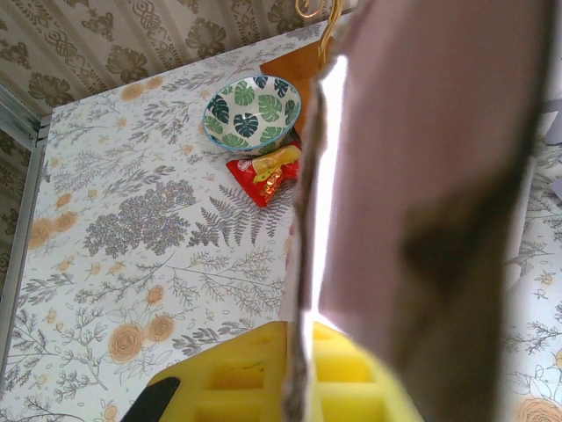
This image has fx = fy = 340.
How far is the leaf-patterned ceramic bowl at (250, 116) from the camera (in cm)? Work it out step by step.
Physical size ≈ 10.8 cm
Edges: (233, 150), (269, 76)
Size in pixels = √((269 − 233)² + (150 − 76)²) = 82 px
Distance from the camera = focal length × physical size ÷ size in pixels = 340 × 10.8 ÷ 82 = 44.8 cm
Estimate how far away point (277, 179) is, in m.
0.391
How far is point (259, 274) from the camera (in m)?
0.374
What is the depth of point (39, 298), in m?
0.412
